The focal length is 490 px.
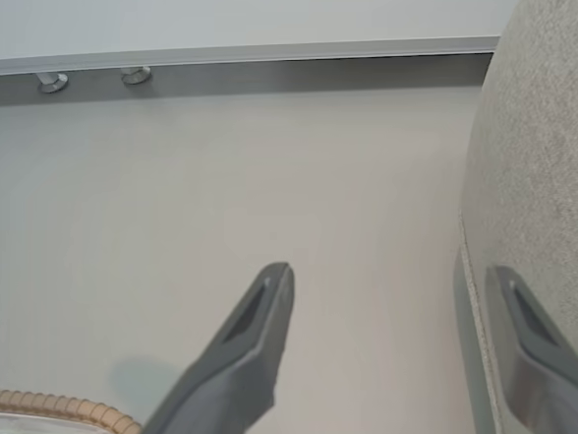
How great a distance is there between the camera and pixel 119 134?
2.078 ft

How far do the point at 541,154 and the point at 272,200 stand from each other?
0.368 meters

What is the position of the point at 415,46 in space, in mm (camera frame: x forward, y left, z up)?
(545, -146, 196)

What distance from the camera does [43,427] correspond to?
292mm

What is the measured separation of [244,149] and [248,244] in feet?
0.452

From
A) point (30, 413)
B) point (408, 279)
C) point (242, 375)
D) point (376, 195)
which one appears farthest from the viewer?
point (376, 195)

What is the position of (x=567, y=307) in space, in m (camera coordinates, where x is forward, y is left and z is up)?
(0.151, -0.095, -0.031)

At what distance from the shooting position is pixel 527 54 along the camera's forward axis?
0.664 ft

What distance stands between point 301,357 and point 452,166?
264 millimetres

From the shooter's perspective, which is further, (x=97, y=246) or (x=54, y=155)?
(x=54, y=155)

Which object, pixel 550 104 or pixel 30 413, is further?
pixel 30 413

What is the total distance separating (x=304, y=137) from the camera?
0.578 m

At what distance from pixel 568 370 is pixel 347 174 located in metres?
0.467

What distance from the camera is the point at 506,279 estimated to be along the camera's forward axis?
9.4 cm

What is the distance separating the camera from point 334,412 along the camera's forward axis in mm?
379

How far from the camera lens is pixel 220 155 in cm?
58.1

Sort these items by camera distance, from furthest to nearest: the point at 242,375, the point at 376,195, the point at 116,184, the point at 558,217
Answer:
the point at 116,184, the point at 376,195, the point at 558,217, the point at 242,375

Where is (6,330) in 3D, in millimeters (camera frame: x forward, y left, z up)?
(488, 262, -107)

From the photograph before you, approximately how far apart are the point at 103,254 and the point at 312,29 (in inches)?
12.86

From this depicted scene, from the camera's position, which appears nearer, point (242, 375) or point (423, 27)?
point (242, 375)

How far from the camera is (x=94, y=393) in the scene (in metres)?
0.431

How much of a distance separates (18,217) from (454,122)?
0.503 metres

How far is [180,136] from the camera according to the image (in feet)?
2.013
